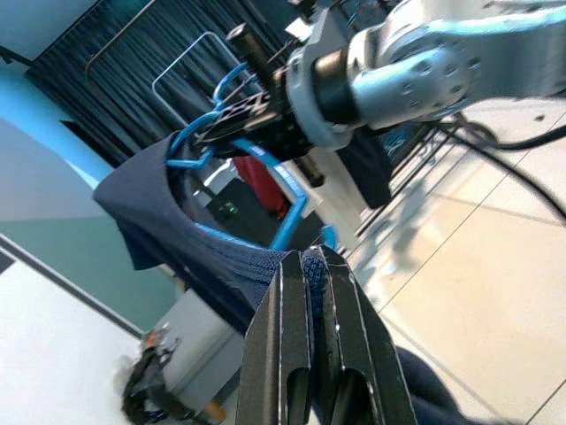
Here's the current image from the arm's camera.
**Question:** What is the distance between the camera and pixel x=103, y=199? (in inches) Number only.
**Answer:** 15

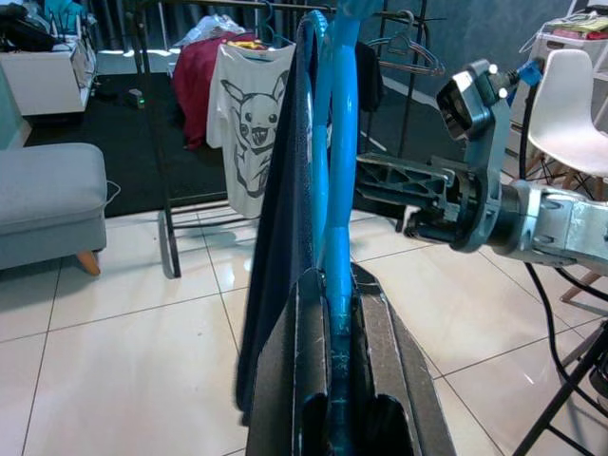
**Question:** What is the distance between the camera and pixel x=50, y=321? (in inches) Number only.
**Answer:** 47

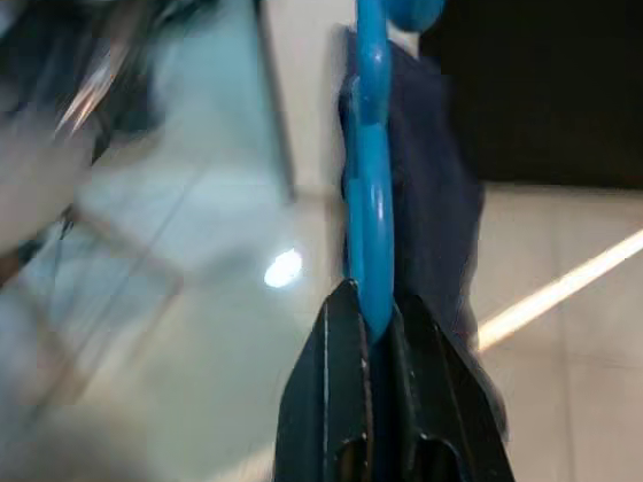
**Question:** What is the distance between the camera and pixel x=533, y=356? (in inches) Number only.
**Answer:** 37

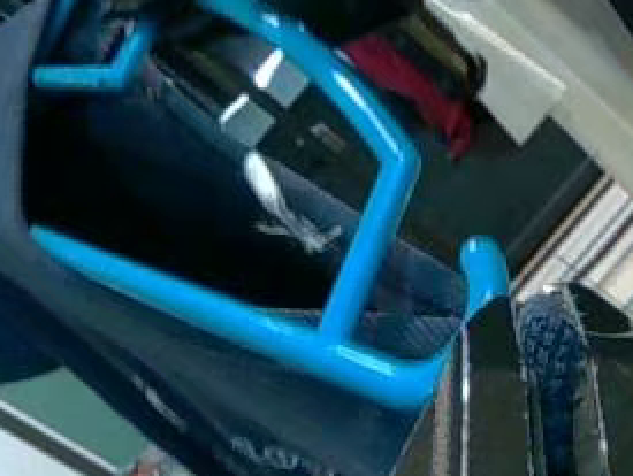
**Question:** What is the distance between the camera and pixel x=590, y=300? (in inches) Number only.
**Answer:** 4

